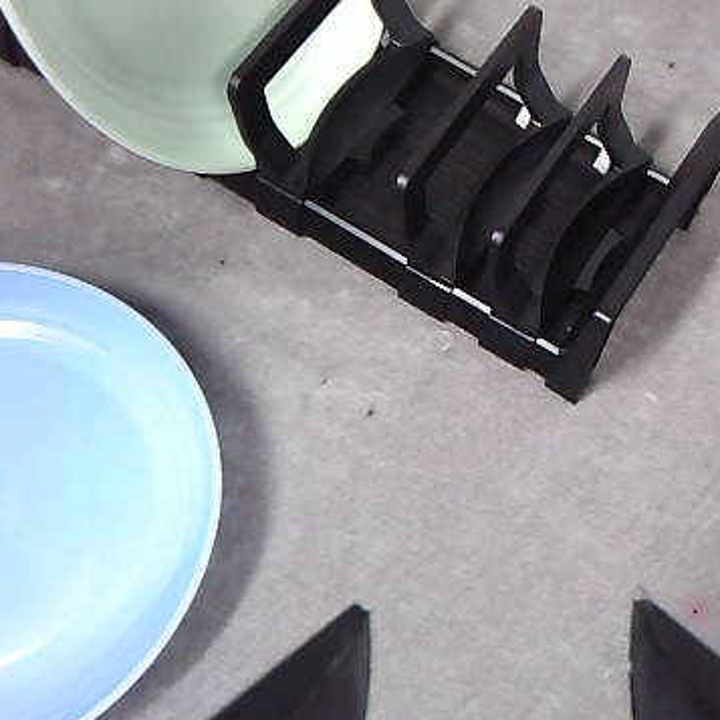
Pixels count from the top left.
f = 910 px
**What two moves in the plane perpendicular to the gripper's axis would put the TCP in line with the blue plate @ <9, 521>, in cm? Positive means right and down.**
(-18.9, 9.3)

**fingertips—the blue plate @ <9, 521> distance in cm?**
29.7

